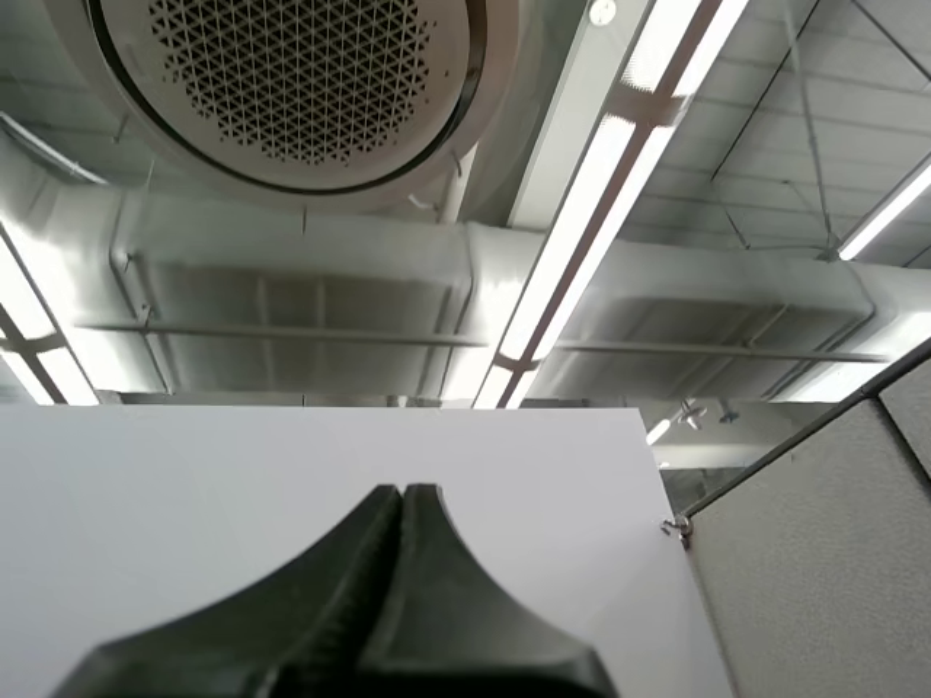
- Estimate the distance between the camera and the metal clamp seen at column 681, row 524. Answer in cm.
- It's roughly 76.7 centimeters from the lens.
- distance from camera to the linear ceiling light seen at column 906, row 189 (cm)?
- Around 253.0 centimeters.
